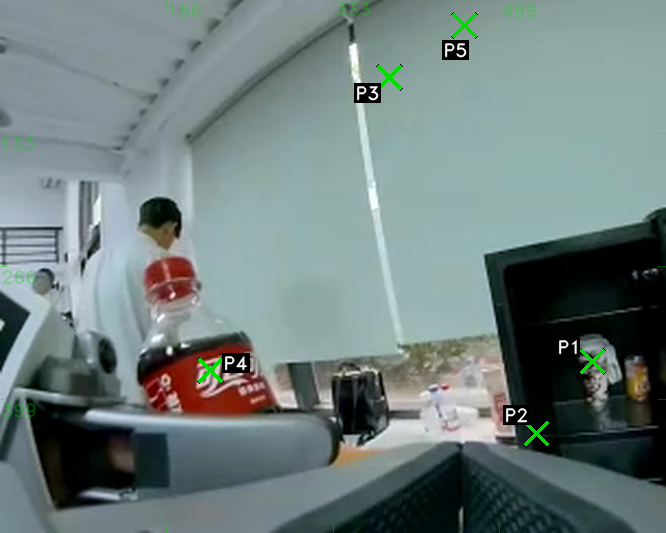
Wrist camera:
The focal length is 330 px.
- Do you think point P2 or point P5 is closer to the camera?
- Point P2, I think.
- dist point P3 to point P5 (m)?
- It's about 0.409 meters.
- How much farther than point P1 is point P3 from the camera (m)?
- Depth difference is 0.817 meters.
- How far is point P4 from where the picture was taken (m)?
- It's roughly 0.151 meters from the lens.
